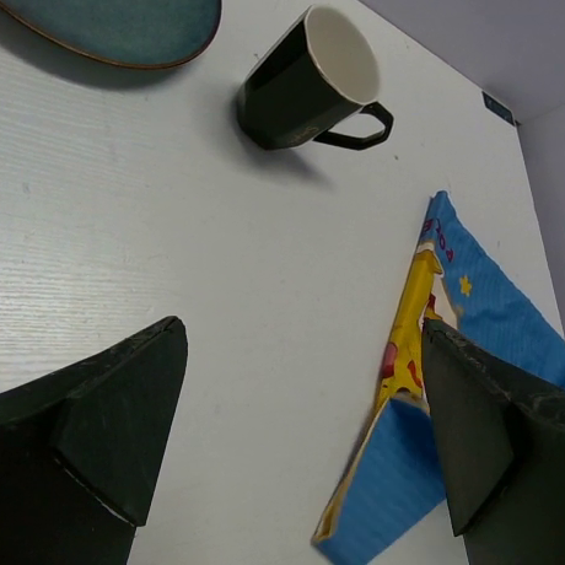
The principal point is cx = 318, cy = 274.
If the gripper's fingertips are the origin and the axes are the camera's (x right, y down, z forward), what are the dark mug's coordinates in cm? [0.5, -15.7, 19.5]
